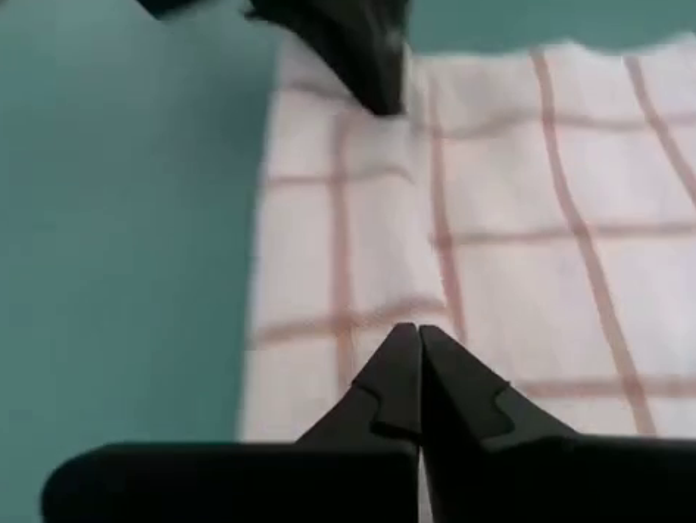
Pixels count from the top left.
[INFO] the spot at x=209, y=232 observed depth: 24.0 cm
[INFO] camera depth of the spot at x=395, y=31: 20.1 cm
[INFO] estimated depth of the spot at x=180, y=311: 21.4 cm
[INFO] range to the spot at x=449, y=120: 24.7 cm
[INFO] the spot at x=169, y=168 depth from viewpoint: 26.9 cm
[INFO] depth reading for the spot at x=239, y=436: 16.6 cm
